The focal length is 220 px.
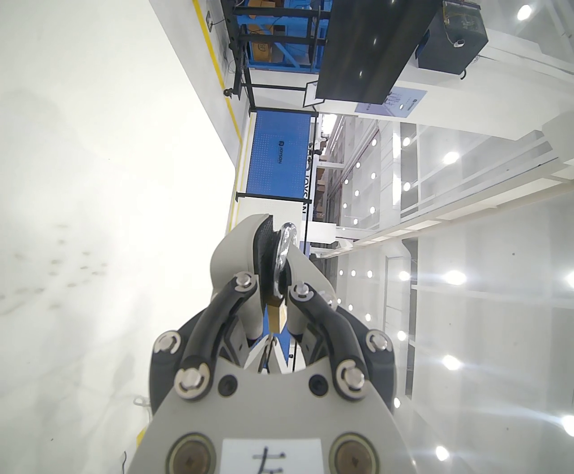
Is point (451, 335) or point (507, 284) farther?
point (451, 335)

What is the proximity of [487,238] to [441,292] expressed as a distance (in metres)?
1.580

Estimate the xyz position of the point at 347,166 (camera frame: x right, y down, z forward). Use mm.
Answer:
(2253, -2295, 6987)

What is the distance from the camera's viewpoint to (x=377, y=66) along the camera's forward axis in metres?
2.043

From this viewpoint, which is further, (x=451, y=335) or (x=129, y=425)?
(x=451, y=335)

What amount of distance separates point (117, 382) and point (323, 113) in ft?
12.511

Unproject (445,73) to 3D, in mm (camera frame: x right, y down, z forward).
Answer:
(2253, -2204, 2678)

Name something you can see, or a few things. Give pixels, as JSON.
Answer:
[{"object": "silver shackle", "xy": [285, 243]}]

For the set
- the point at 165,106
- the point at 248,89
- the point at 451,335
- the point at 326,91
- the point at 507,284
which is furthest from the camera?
the point at 451,335

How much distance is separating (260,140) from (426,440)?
7631mm

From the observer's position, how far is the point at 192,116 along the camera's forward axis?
0.358 m

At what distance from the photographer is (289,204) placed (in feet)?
10.972

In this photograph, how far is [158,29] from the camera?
0.239 m

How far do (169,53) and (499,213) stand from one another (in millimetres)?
5957

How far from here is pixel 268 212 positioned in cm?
335.4

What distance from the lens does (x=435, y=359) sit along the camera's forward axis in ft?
16.105

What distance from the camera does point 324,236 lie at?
22.511 ft

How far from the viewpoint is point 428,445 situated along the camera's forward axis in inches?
182.05
